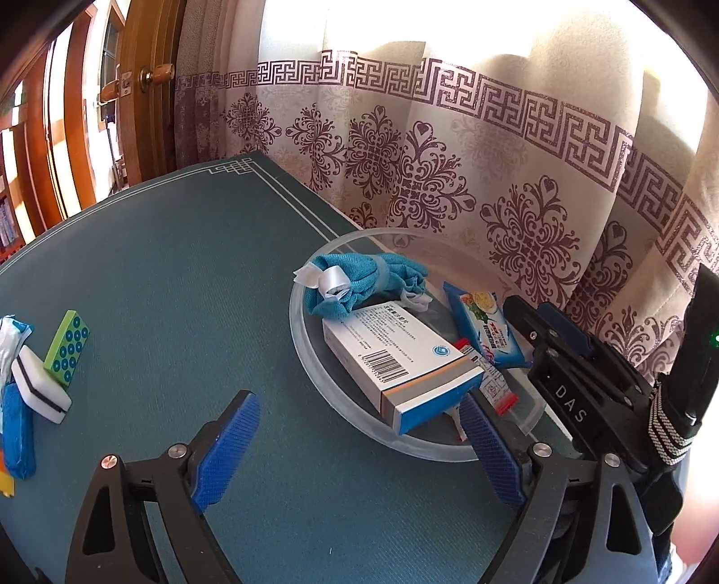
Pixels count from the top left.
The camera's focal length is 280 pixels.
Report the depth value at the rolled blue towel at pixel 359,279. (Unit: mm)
The rolled blue towel at pixel 359,279 lies at roughly 194 mm from the camera.
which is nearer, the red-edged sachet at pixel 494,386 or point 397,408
Of the red-edged sachet at pixel 494,386 and point 397,408, nearest the camera position is point 397,408.
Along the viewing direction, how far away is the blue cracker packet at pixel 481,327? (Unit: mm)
Measured from the camera, the blue cracker packet at pixel 481,327 is 222 mm away.
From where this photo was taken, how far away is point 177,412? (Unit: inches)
Looking through the camera, point 177,412 is about 5.9 in away.
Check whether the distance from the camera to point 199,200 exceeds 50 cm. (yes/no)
No
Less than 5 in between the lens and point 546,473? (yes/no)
Yes
